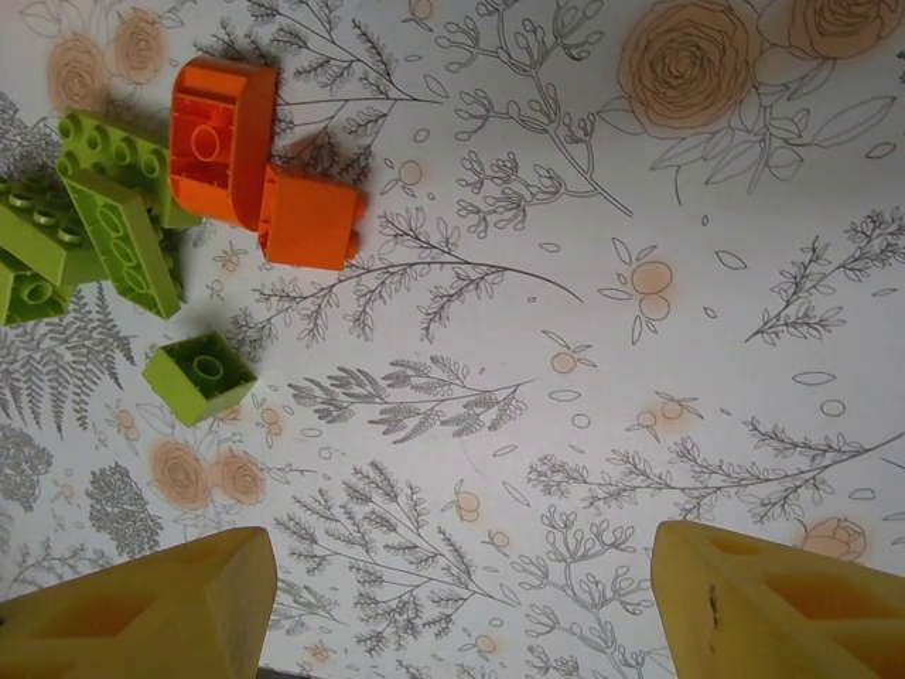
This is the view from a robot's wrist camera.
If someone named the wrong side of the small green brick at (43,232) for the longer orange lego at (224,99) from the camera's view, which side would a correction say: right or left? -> right
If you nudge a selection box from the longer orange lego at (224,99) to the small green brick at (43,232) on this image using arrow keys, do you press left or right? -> left
